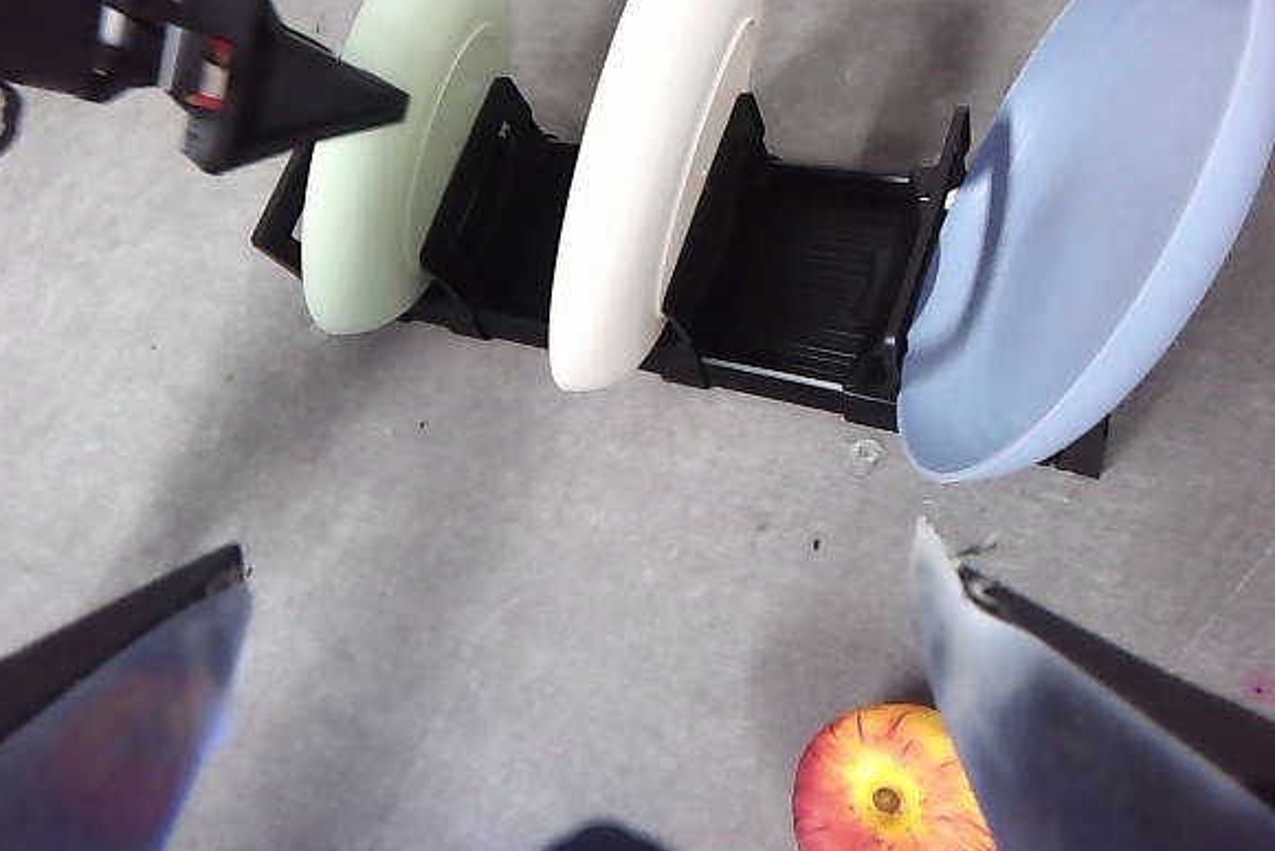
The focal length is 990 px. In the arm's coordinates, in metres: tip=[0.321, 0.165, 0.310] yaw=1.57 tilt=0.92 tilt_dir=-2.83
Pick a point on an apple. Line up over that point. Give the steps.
Apple: at (891, 810)
Spot straight below the gripper: (844, 773)
Gap right in the image ≈ 0.013 m
Gap up in the image ≈ -0.012 m
Image right, in the arm's axes = (cos(yaw), sin(yaw)) = (cos(1.57), sin(1.57)) = (0.001, 1.000)
Image up, in the arm's axes = (-sin(yaw), cos(yaw)) = (-1.000, 0.001)
Move = gap right * image right + gap up * image up = 0.013 * (0.001, 1.000) + (-0.012) * (-1.000, 0.001) = (0.012, 0.013) m
New position = tip + move = (0.321, 0.165) + (0.012, 0.013) = (0.333, 0.178) m
Distance to move = sqrt(0.012^2 + 0.013^2) = 0.018 m
Already lined up (within 0.02 m)? 0.018 < 0.02, so yes
